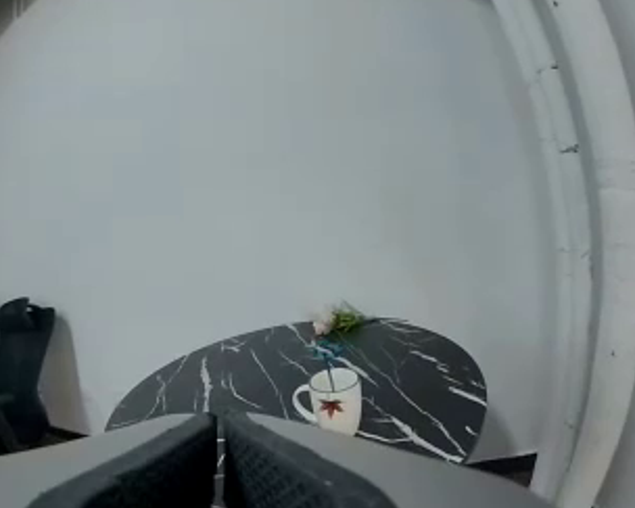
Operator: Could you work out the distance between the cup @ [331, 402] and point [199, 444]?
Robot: They're about 42.3 cm apart.
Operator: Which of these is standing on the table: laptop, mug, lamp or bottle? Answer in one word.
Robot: Mug
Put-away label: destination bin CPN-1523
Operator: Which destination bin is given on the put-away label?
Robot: The destination bin is CPN-1523.
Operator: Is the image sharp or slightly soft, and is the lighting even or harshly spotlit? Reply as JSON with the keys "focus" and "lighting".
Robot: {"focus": "slightly soft", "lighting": "even"}
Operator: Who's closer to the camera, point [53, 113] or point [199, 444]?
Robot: Point [199, 444] sits closer.
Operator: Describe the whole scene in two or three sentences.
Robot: A rounded black table with white marble-like veins stands in front of a plain pale wall. On it are a white mug with a red leaf design and some artificial-looking flowers, with dark gripper fingers in the foreground. Part of a black chair-like object shows at the left, and white pipe-like columns run down the right side.
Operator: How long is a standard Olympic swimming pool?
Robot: A standard Olympic swimming pool is 50 metres long.
